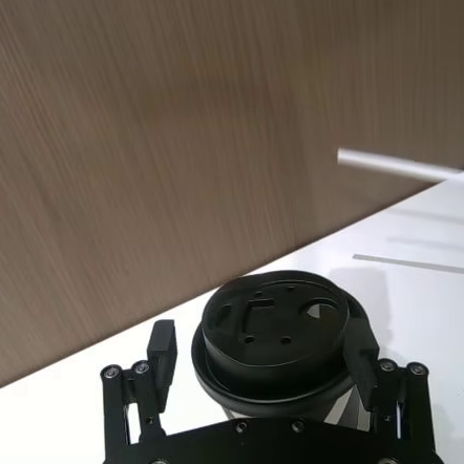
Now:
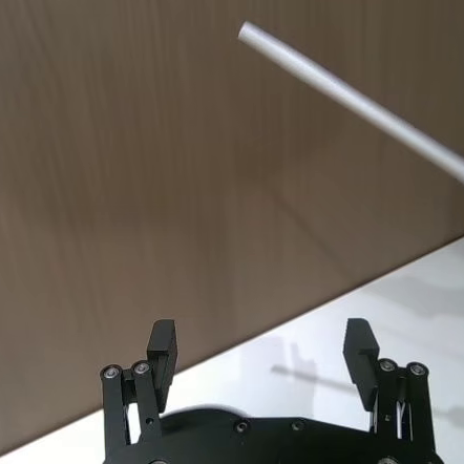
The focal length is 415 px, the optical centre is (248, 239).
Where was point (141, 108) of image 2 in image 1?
out of view
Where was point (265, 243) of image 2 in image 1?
[342, 126]
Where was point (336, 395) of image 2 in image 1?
[429, 283]
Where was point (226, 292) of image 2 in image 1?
[302, 183]
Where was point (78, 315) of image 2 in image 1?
[151, 208]
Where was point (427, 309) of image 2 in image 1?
out of view
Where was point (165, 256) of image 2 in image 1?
[233, 144]
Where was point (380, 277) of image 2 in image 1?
out of view
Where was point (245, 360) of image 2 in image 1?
[326, 255]
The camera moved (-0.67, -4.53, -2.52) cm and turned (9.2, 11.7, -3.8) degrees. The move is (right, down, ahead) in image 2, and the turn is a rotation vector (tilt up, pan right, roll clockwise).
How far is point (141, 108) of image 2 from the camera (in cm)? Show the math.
Match in image 1: out of view, so can't triangulate
Depth ~ 34.9 cm
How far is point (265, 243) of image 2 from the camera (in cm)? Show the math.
Match in image 1: (342, 126)
Lens distortion: small
Without the rotation = (342, 126) rotated by (-9.2, -11.7, 3.8) degrees = (259, 201)
Parallax in y = 201 - 243 = -42 px
Pixels from centre = 201 - 239 = -38 px
Depth = (focal length * move down - pixels from centre * move ahead) / parallax = (415 * (-4.53) - (-38) * (-2.52)) / (-42) = (-1879.95 - 95.76) / (-42) = -1975.71 / (-42) = 47.0 cm
